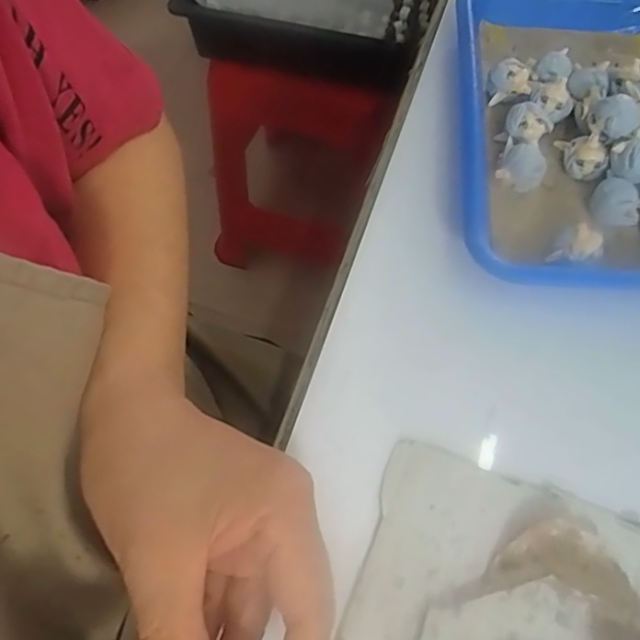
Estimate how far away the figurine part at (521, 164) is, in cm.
35.1
